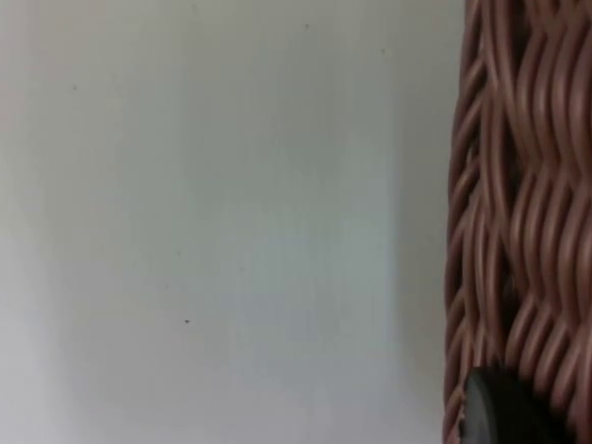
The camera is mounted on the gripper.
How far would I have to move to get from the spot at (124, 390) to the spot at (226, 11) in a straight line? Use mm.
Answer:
136
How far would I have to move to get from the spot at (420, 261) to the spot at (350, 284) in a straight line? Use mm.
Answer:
33
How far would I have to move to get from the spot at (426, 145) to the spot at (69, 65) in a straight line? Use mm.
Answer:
135
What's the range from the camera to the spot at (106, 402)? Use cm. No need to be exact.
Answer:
22
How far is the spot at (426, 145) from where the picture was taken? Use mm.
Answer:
250
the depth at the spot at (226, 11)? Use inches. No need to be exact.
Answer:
8
